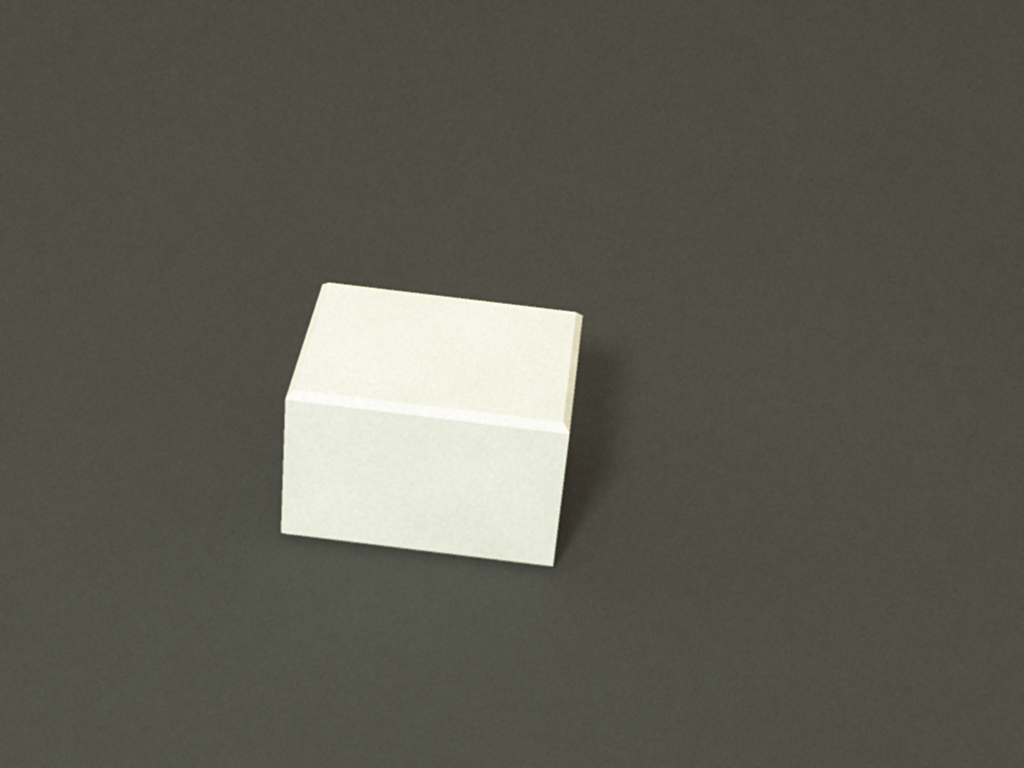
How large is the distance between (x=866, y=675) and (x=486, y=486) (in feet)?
0.224

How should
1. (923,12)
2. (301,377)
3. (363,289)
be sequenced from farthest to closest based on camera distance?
(923,12) → (363,289) → (301,377)

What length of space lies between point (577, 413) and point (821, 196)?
0.364ft

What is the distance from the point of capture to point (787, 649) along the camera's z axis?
338 mm

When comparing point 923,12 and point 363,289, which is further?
point 923,12

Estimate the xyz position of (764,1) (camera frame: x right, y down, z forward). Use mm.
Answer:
(68, -103, 564)

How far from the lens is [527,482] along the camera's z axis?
1.116 feet

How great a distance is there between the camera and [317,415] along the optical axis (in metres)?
0.337

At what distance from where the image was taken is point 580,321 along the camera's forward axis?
14.28 inches

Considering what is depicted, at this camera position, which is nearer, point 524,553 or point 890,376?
point 524,553

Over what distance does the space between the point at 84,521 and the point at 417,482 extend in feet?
0.187

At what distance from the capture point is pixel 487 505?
343 mm

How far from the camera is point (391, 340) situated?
0.351 metres

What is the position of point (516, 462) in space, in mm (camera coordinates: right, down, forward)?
(1, 13, 338)

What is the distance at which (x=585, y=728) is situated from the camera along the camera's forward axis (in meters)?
0.318

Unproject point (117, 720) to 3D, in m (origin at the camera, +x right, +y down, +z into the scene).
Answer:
(-0.059, 0.050, 0.311)

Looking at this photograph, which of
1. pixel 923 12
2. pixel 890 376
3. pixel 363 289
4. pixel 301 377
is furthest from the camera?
pixel 923 12

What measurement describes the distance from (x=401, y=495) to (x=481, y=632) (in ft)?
0.088

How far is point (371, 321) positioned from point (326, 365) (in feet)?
0.053

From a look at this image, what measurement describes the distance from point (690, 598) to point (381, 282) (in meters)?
0.110

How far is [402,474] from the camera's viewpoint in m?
0.341

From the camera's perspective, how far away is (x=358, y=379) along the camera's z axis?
34.0 cm
